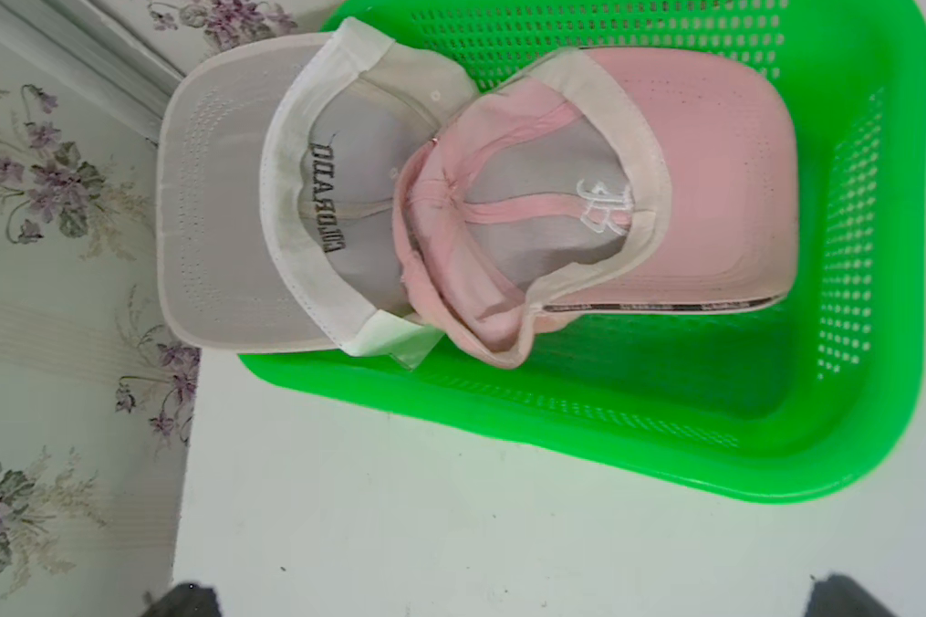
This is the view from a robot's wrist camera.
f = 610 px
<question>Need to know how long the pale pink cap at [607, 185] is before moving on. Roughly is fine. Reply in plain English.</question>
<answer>The physical length of the pale pink cap at [607, 185] comes to roughly 25 cm.</answer>
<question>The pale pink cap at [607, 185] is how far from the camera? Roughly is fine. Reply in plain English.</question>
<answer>The pale pink cap at [607, 185] has a depth from the camera of 41 cm.</answer>
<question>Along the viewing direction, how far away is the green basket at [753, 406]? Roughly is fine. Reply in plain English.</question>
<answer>The distance from the camera to the green basket at [753, 406] is 35 cm.</answer>
